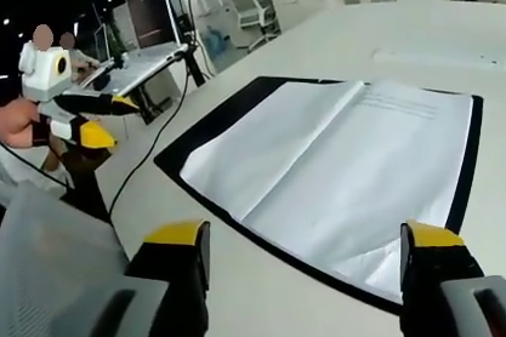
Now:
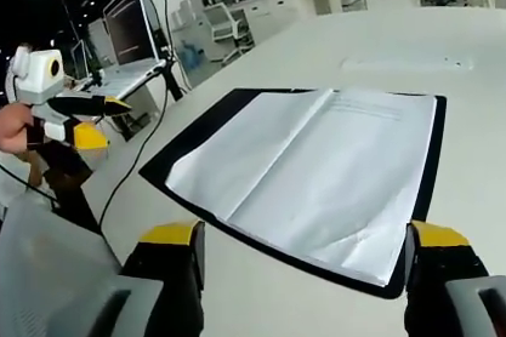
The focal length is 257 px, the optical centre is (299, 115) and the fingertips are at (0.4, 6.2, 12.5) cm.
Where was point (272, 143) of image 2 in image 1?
[297, 137]
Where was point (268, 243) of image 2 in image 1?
[286, 249]
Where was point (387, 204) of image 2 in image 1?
[422, 211]
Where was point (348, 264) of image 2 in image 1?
[373, 281]
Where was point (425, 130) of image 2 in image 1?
[461, 131]
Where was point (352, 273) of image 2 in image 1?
[377, 291]
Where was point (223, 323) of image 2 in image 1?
[228, 326]
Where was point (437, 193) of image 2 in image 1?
[473, 201]
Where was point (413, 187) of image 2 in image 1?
[448, 193]
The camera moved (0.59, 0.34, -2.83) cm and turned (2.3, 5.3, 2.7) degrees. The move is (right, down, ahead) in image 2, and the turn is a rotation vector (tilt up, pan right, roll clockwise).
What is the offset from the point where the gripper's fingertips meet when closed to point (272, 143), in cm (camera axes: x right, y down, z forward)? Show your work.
In image 1: (297, 137)
Lens distortion: small
Without the rotation = (297, 137) rotated by (-2.3, -5.3, -2.7) degrees = (274, 148)
Disparity in y = 148 - 143 = 5 px, too small to triangulate
Depth by eye ≈ 38.1 cm
Right of the camera = (x - centre x) * depth / focal length = (272 - 299) * 38.1 / 257 = -4.0 cm
Down from the camera = (y - centre y) * depth / focal length = (143 - 115) * 38.1 / 257 = 4.2 cm
Offset = (right, down, depth) - fingertips = (-4.0, 4.2, 38.1) - (0.4, 6.2, 12.5) = (-4.4, -2.0, 25.6) cm
Is that point where the fingertips would close? no
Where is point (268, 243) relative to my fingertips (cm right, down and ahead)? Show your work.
In image 1: (286, 249)
Lens distortion: large, but it mostly cancels out here
Without the rotation = (286, 249) rotated by (-2.3, -5.3, -2.7) degrees = (268, 265)
Disparity in y = 265 - 243 = 22 px
Pixels from centre = 265 - 115 = 150 px
Depth = (focal length * move down - pixels from centre * move ahead) / disparity = (257 * 0.34 - 150 * (-2.83)) / 22 = (87.38 - (-424.5)) / 22 = 511.88 / 22 = 23.3 cm
Right of the camera ≈ -3.1 cm
Down from the camera ≈ 12.8 cm
Offset = (right, down, depth) - fingertips = (-3.1, 12.8, 23.3) - (0.4, 6.2, 12.5) = (-3.5, 6.6, 10.8) cm
Is that point where the fingertips would close? no
